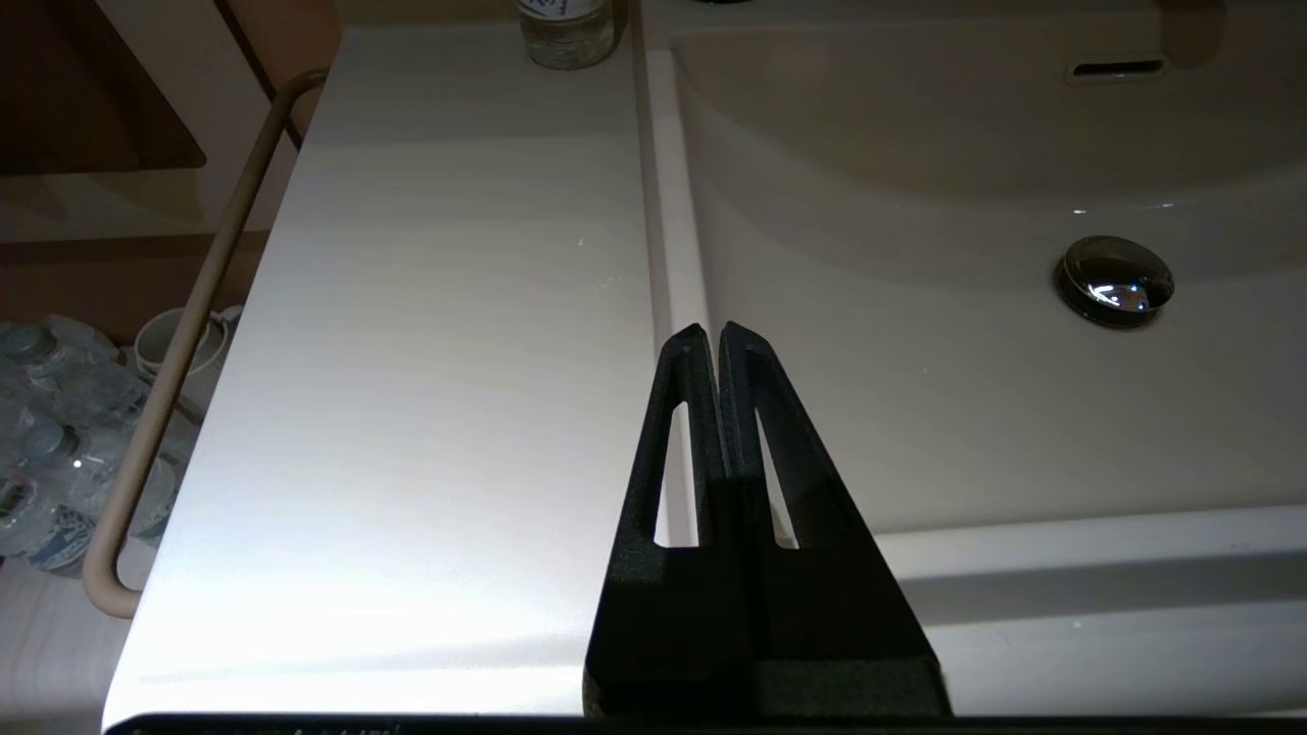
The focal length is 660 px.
what is distance of the drain plug to the camera
I need it in cm. Answer: 41.8 centimetres or so.
Is the breadth of the drain plug smaller than 3 centimetres? Answer: no
